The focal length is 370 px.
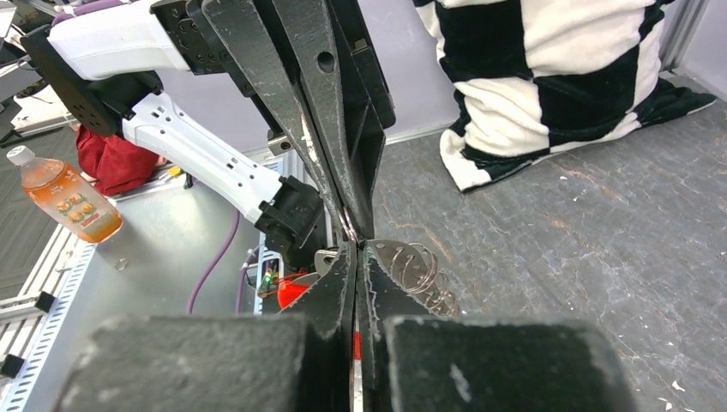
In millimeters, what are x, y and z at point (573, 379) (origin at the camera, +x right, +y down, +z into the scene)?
(18, 14, 31)

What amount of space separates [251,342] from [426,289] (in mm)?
485

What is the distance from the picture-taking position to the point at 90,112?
1.349 feet

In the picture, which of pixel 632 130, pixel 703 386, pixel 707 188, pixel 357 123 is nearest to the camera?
pixel 357 123

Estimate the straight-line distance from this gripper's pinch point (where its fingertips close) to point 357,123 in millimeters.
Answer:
72

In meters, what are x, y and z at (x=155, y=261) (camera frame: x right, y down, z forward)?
(-0.364, 0.096, 0.652)

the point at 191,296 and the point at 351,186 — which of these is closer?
the point at 351,186

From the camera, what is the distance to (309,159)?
16.4cm

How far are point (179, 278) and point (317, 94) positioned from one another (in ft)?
1.84

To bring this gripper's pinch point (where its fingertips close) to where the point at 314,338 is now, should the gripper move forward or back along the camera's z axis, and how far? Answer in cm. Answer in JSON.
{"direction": "back", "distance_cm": 10.9}

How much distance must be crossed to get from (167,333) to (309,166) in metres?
0.14

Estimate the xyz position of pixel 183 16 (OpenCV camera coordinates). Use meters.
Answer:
(-0.130, -0.138, 0.267)

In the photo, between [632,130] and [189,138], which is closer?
[189,138]

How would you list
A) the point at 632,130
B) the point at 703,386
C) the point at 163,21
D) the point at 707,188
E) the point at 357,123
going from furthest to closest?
the point at 632,130 → the point at 707,188 → the point at 703,386 → the point at 163,21 → the point at 357,123

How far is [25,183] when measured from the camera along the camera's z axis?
0.60m

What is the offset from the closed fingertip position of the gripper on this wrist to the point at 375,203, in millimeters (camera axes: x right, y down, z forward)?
(25, -23, 491)

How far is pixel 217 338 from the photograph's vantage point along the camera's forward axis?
0.03 meters

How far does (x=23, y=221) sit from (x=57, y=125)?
1.52 metres

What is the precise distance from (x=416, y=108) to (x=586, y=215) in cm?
38.5

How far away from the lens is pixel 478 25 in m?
0.50

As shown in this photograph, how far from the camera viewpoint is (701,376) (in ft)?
1.28

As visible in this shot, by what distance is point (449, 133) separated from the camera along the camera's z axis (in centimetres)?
67.6

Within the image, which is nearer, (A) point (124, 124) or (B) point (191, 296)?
(A) point (124, 124)

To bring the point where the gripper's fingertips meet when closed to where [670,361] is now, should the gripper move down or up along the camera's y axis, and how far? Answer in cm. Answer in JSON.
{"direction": "down", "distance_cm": 15.3}

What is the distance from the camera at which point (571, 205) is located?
0.56 meters

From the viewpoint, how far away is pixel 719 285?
44.4cm

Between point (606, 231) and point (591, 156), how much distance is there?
0.502 feet
